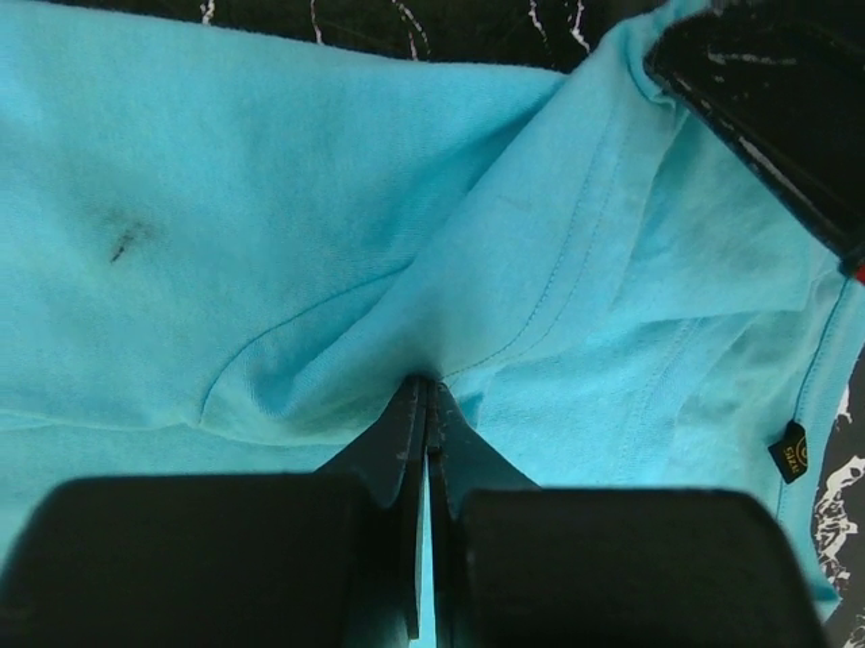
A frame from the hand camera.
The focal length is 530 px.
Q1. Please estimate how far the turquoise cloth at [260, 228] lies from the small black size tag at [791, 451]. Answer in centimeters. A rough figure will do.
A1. 20

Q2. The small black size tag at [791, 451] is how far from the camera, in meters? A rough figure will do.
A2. 0.20

